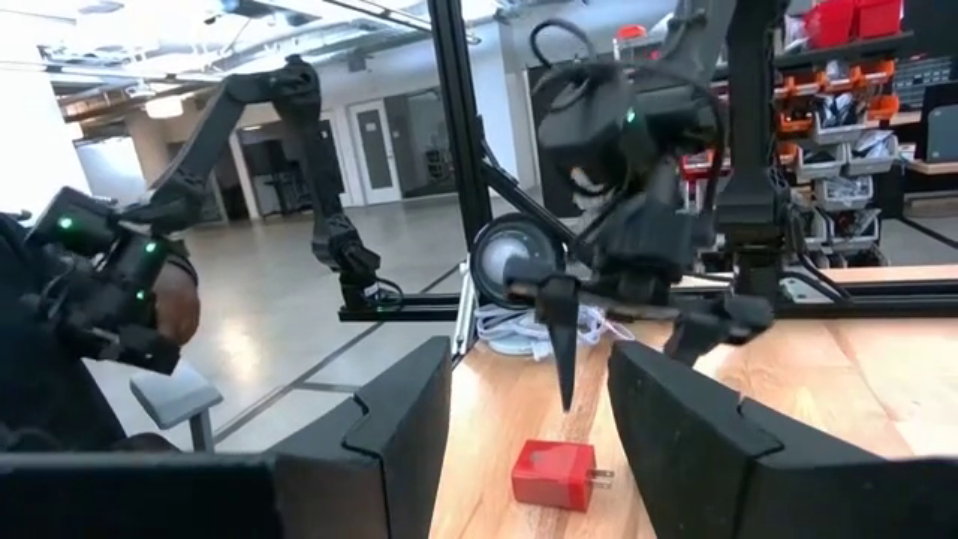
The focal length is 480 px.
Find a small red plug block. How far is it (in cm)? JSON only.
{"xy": [557, 473], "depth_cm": 35.5}
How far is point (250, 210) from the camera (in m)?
5.49
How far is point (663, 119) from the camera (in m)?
0.35
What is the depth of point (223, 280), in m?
5.09
